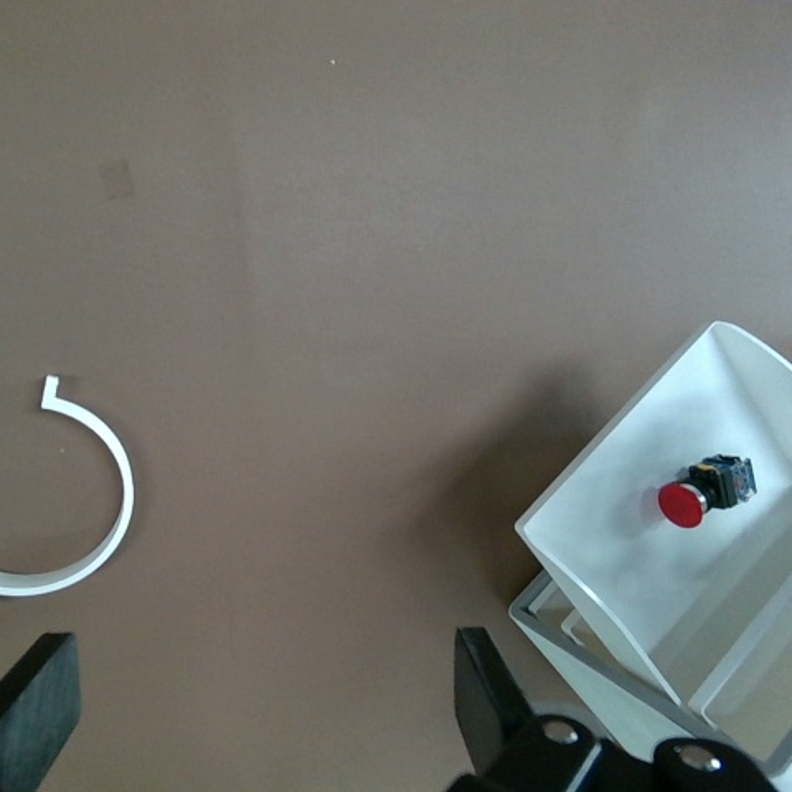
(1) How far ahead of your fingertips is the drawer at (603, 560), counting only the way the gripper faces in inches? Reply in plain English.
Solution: Depth-wise, along the approach, the drawer lies in front of the fingers by 13.8 in.
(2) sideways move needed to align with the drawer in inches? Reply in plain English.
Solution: Measured sideways from the fingers, the position of the drawer is 9.8 in to the right.
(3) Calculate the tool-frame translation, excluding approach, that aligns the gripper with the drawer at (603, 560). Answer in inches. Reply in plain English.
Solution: The alignment correction needed for the drawer at (603, 560) in the tool frame is 9.8 in to the right and 3.8 in down.
